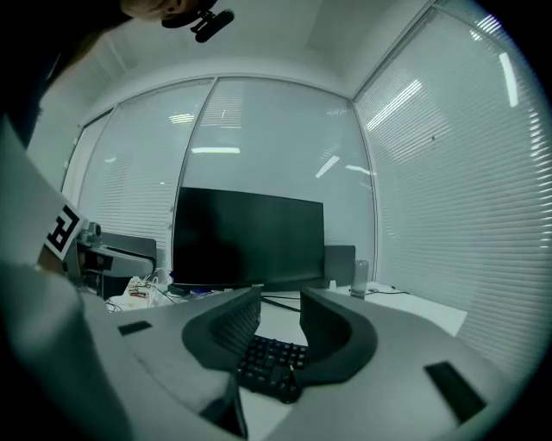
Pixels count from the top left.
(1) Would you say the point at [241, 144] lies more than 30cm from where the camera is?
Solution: Yes.
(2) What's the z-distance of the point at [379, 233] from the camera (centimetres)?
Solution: 76.4cm.
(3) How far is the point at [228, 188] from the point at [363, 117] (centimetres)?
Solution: 123.6cm.
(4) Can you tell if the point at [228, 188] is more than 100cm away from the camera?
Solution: No.
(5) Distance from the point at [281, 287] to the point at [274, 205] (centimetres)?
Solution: 40.7cm.
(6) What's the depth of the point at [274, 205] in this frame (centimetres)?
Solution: 52.7cm.
